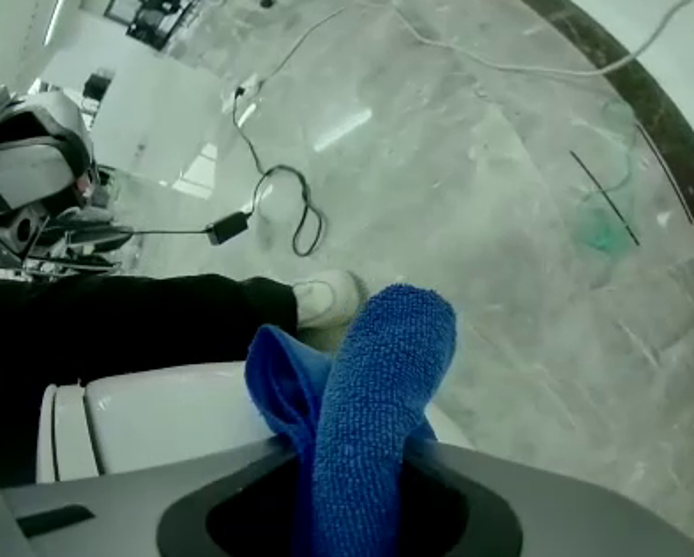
Point (472, 319) has a depth from the camera of 37.3 cm.
Of the two, point (315, 220) and point (576, 207), the farther is point (315, 220).
Comparing point (521, 375) with point (465, 142), the nearer to the camera is point (521, 375).
The camera's distance to point (348, 214) comes out to 53.9 cm.
The estimated depth of point (371, 209) from the camera is 50.7 cm.
Point (371, 209) lies at a distance from point (315, 220) of about 14.7 cm.
